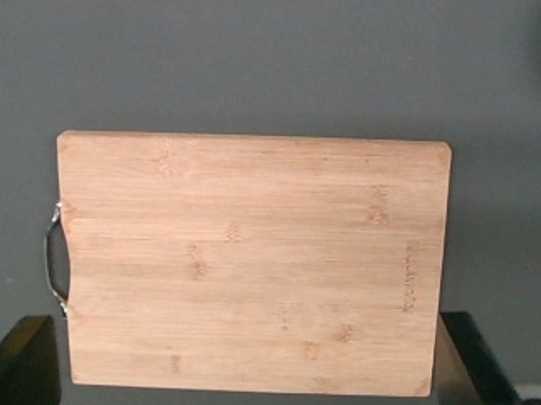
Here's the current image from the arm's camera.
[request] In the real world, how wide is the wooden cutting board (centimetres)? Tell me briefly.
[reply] 32.4 cm
